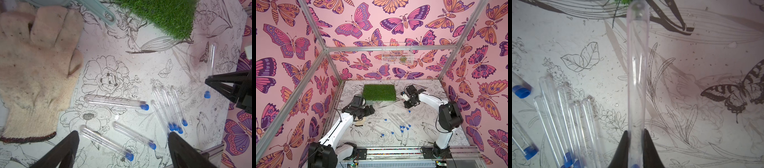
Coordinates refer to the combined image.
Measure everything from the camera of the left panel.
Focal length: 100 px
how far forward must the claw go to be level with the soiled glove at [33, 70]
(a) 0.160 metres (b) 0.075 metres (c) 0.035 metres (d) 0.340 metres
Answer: b
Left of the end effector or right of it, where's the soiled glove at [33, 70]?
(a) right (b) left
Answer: b
